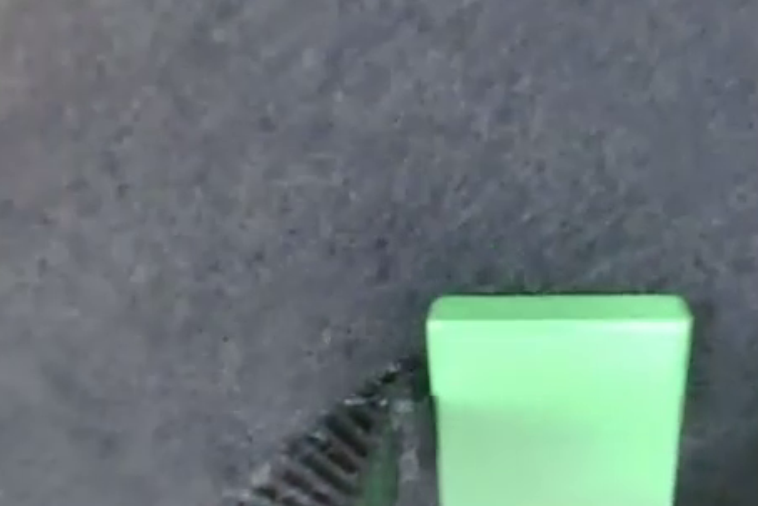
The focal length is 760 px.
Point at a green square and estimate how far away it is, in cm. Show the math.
Position in the image: (558, 408)
Endpoints: (434, 409), (683, 409)
Size in pixels = 683 - 434 = 249 px
Real size: about 3.9 cm
Depth = focal length * real size / size in pixels = 760 * 3.9 / 249 = 11.9 cm
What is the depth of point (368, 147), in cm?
11.0
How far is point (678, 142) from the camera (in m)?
0.11
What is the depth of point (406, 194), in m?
0.11
